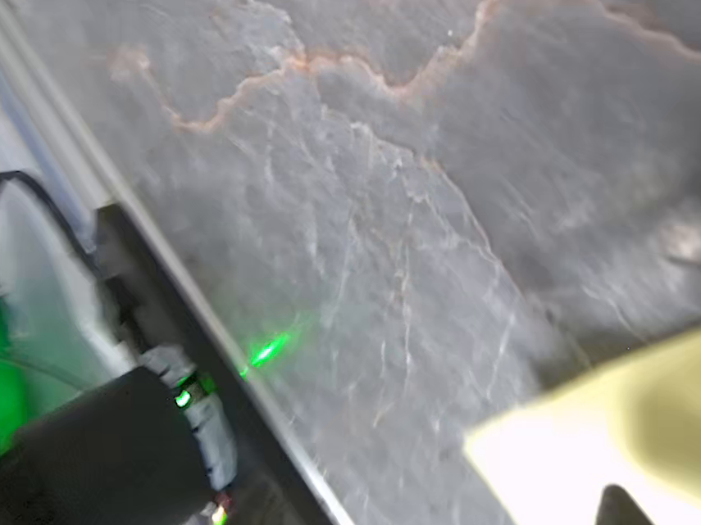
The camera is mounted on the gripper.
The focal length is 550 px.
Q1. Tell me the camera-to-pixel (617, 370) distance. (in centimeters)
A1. ~10.3 centimetres

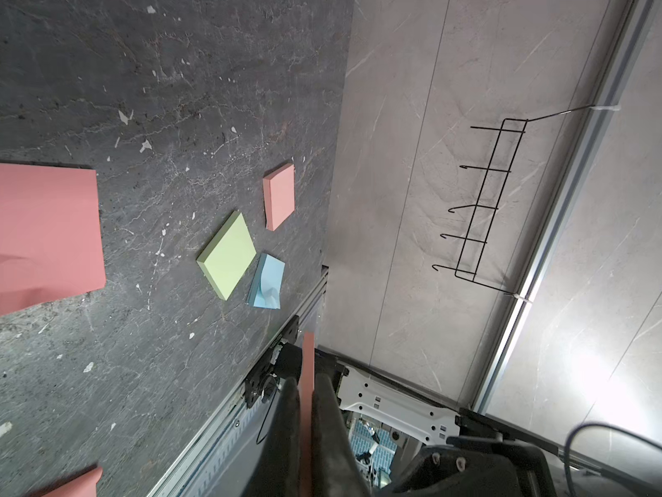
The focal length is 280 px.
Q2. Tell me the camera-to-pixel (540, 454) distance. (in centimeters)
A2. ~17.4 centimetres

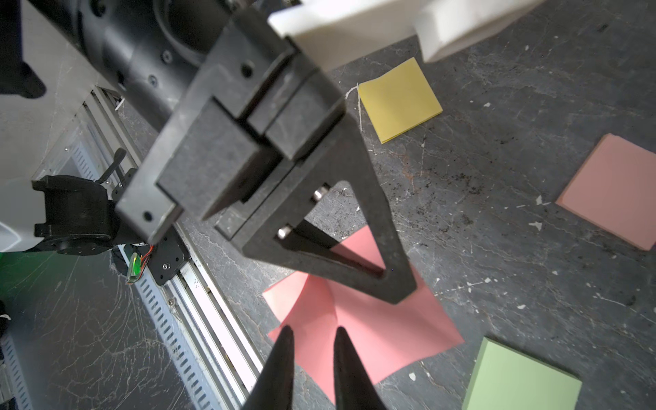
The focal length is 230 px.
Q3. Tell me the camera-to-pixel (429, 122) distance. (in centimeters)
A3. ~28.1 centimetres

